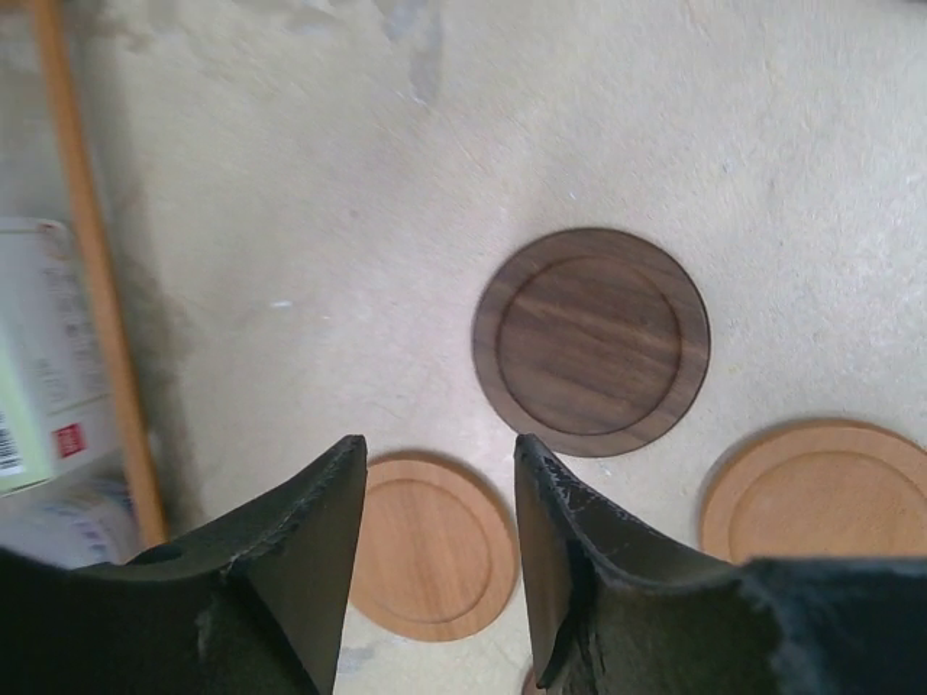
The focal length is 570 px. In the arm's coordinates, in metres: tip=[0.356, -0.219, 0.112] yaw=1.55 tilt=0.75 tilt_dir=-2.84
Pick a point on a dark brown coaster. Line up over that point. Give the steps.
Dark brown coaster: at (590, 326)
Spot straight below the gripper: (505, 389)
Gap right in the picture ~ 0.032 m
Gap up in the picture ~ 0.026 m
Picture right, in the arm's axes = (cos(yaw), sin(yaw)) = (cos(1.55), sin(1.55)) = (0.021, 1.000)
Picture up, in the arm's axes = (-sin(yaw), cos(yaw)) = (-1.000, 0.021)
Move = gap right * picture right + gap up * picture up = 0.032 * (0.021, 1.000) + 0.026 * (-1.000, 0.021) = (-0.025, 0.033) m
New position = tip + move = (0.356, -0.219) + (-0.025, 0.033) = (0.331, -0.186) m
Length of the move = sqrt((-0.025)**2 + 0.033**2) = 0.041 m
Lined up before moving (within 0.02 m)? 0.041 >= 0.02, so no
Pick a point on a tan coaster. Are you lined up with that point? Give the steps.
Tan coaster: at (436, 565)
Spot straight below the gripper: (505, 389)
Gap right in the picture ~ -0.031 m
Gap up in the picture ~ -0.083 m
Picture right, in the arm's axes = (cos(yaw), sin(yaw)) = (cos(1.55), sin(1.55)) = (0.021, 1.000)
Picture up, in the arm's axes = (-sin(yaw), cos(yaw)) = (-1.000, 0.021)
Move = gap right * picture right + gap up * picture up = -0.031 * (0.021, 1.000) + (-0.083) * (-1.000, 0.021) = (0.082, -0.033) m
New position = tip + move = (0.356, -0.219) + (0.082, -0.033) = (0.438, -0.252) m
Length of the move = sqrt(0.082**2 + (-0.033)**2) = 0.088 m
Lined up (within 0.02 m)? 0.088 >= 0.02, so no
